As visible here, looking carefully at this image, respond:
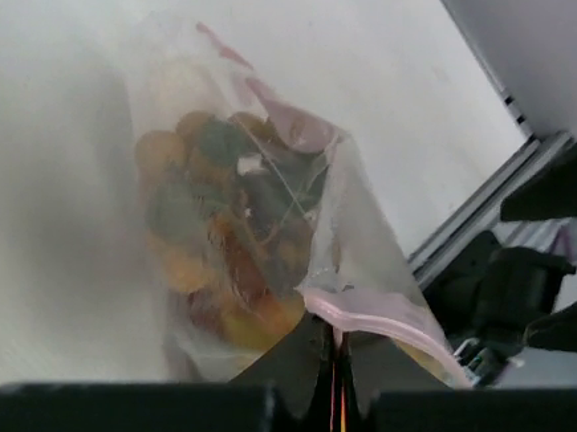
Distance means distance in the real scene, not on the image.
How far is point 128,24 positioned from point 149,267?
20.8 cm

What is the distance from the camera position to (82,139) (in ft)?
1.41

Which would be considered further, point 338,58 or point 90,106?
point 338,58

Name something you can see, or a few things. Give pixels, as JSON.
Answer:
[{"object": "zipper", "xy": [378, 309]}]

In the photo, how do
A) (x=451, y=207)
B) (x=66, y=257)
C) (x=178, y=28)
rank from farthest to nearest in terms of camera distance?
(x=451, y=207), (x=178, y=28), (x=66, y=257)

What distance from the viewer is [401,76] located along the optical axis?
1.870ft

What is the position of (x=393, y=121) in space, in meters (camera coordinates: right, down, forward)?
(0.114, -0.103, 0.556)

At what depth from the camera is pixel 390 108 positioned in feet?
1.83

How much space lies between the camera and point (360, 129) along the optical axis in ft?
1.76

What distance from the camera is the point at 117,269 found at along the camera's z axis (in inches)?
16.66

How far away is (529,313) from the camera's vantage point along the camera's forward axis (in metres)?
0.40

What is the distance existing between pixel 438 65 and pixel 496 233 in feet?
0.68

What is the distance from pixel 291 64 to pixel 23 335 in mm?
331

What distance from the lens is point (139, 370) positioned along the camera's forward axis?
415mm

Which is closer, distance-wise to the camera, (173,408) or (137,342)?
(173,408)

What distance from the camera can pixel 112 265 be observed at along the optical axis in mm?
422

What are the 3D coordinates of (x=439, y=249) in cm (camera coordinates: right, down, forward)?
(16.6, 3.7, 55.3)

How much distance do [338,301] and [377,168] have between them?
42.7cm
